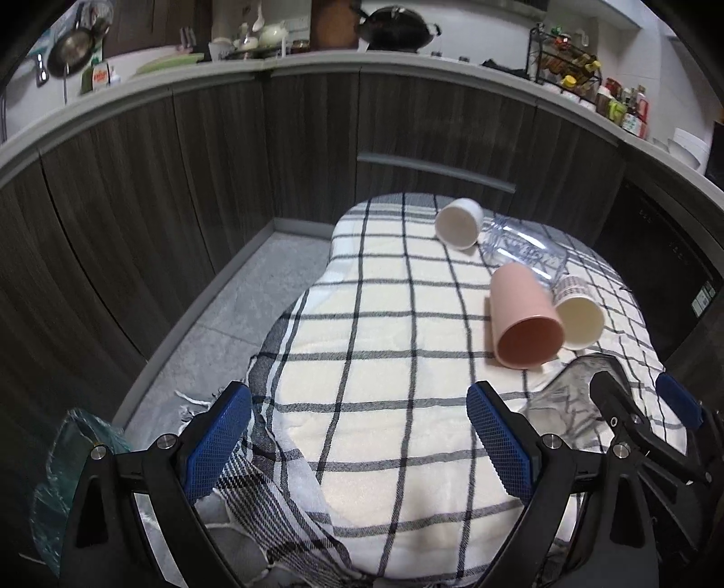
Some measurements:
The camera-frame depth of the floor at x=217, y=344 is eighty-three centimetres.
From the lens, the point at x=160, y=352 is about seventy centimetres away.
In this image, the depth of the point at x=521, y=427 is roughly seven centimetres.
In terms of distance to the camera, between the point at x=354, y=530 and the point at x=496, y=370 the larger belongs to the point at x=496, y=370.
